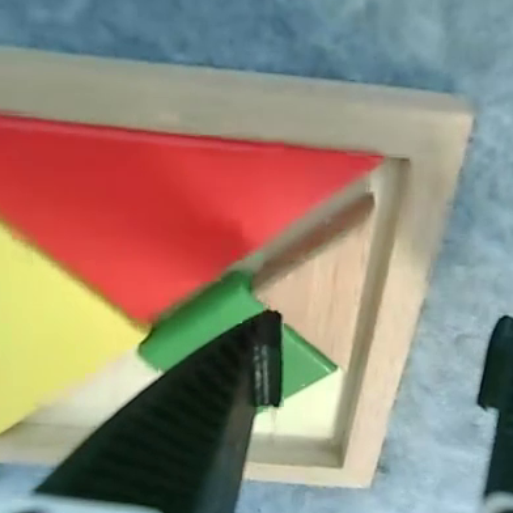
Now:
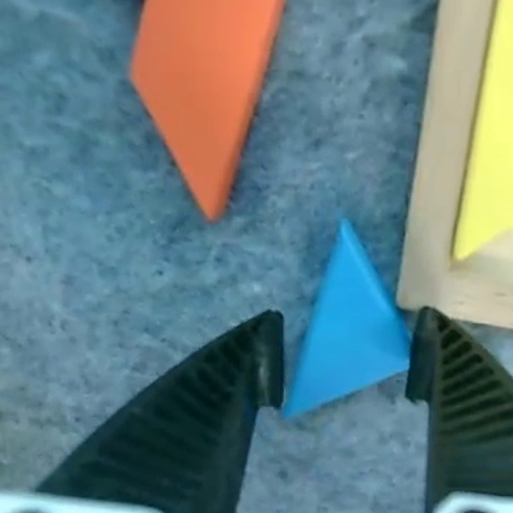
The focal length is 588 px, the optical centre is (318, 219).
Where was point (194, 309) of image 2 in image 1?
out of view
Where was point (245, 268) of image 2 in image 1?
out of view
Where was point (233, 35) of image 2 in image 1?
out of view
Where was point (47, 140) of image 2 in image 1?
out of view
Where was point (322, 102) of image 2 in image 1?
out of view
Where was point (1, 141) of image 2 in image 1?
out of view
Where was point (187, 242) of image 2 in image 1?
out of view
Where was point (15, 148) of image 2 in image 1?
out of view
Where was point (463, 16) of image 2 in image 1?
out of view
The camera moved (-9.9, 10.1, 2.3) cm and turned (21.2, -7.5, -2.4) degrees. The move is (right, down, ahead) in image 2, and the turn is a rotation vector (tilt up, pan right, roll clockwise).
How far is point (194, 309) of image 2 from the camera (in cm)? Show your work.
Match in image 1: out of view, so can't triangulate
Depth ~ 13.8 cm
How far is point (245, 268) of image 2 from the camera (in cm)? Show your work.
Match in image 1: out of view, so can't triangulate
Depth ~ 13.4 cm
